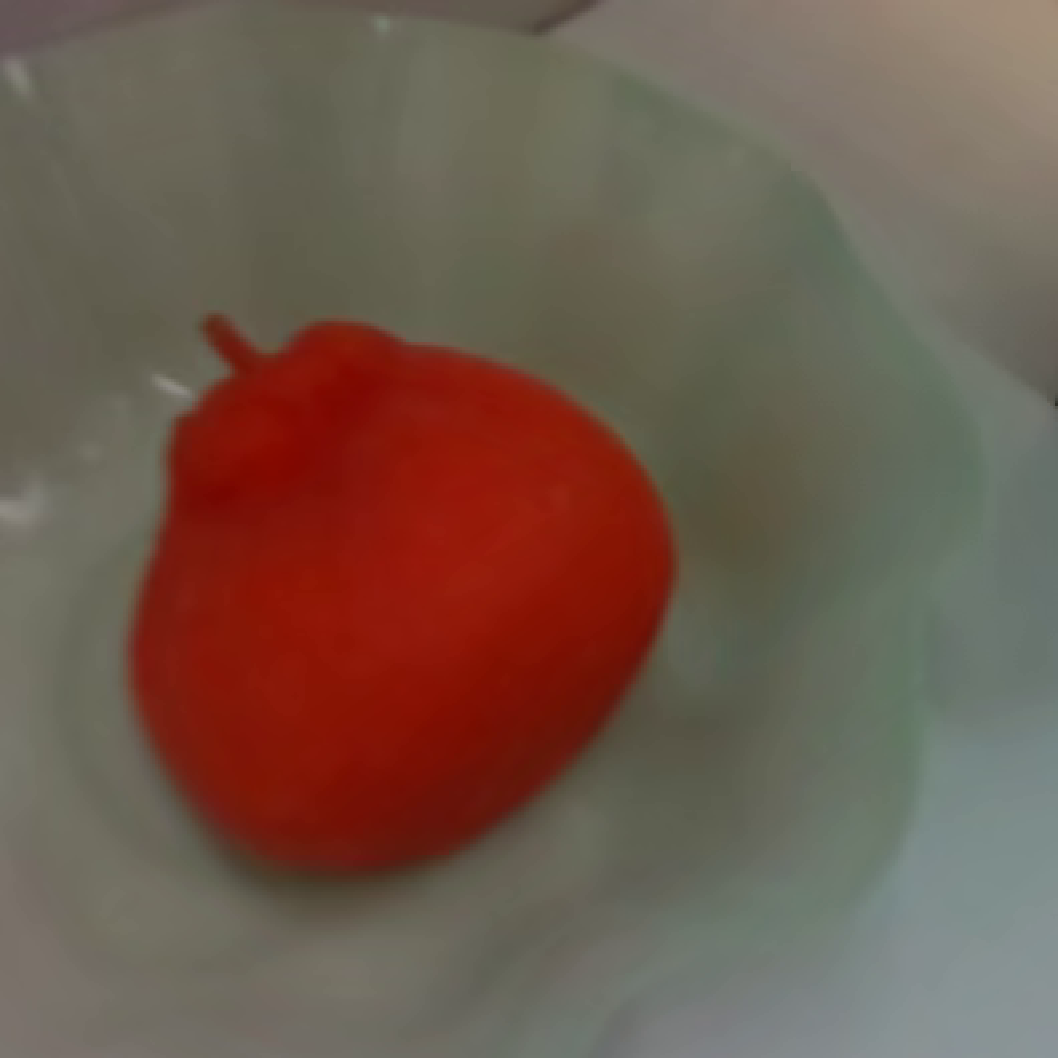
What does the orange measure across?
7.6 cm
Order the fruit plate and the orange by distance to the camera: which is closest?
the orange
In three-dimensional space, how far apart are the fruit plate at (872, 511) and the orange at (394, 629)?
9.0 cm
